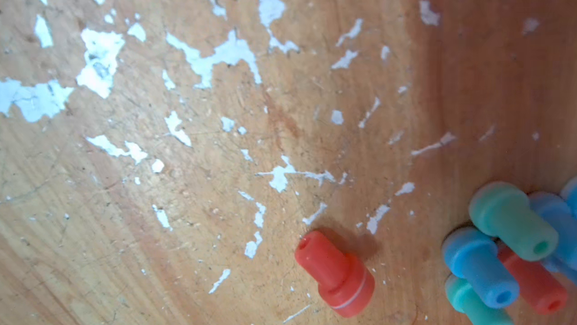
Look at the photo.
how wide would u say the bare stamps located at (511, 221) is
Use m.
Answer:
0.022 metres
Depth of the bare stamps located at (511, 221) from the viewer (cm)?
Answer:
13.9 centimetres
